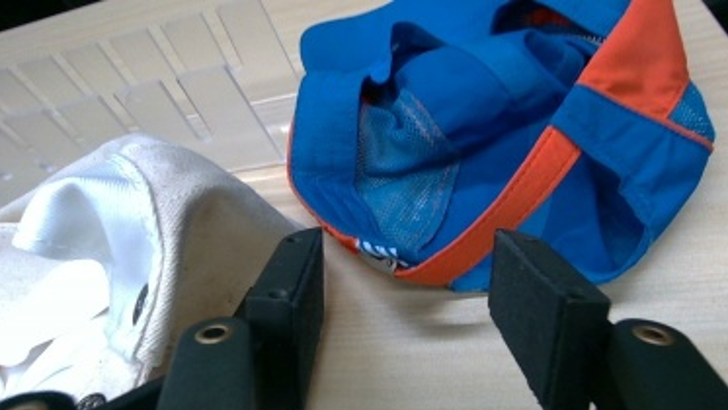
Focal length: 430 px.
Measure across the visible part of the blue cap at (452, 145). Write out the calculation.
Actual size ≈ 16.9 cm
Edge pixels: (289, 145), (713, 145)
Apparent size = 713 − 289 = 424 px
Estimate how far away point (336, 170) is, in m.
0.21
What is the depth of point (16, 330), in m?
0.23
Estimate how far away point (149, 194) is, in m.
0.09
